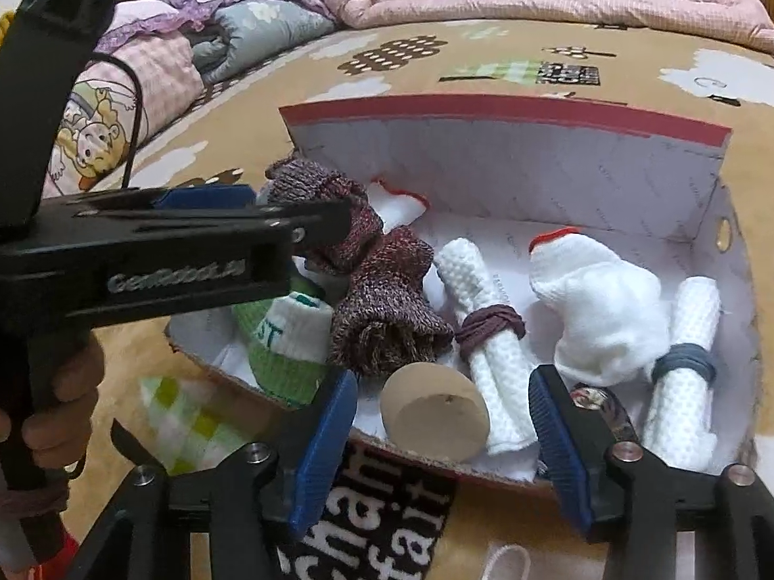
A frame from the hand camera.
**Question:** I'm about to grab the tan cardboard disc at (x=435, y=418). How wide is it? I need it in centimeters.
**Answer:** 4.1 centimeters

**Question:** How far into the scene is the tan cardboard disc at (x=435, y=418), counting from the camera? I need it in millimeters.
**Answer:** 141 millimeters

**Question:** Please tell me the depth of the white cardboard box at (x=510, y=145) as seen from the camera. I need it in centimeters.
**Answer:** 21.7 centimeters

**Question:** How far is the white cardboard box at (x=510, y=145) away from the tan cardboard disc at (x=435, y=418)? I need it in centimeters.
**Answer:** 15.1 centimeters

